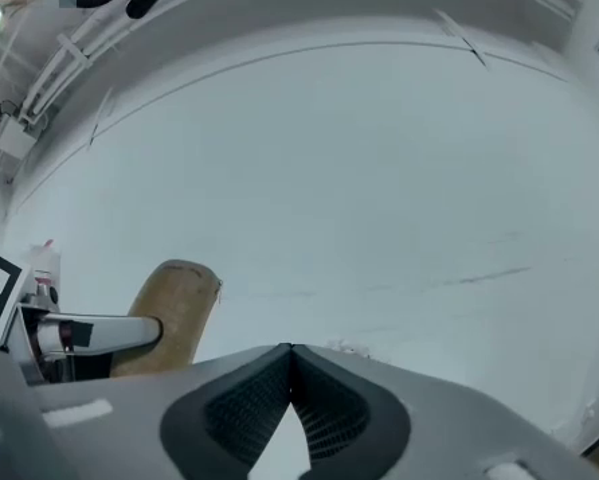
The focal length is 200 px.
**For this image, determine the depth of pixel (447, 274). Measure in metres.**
Around 0.47 m.

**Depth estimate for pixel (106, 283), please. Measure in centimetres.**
Its depth is about 68 cm.

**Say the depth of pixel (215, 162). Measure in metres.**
0.69 m.

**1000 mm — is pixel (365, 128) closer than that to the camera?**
Yep.

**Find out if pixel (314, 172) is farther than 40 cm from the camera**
Yep.

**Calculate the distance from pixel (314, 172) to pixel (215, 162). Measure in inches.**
Looks like 15 in.

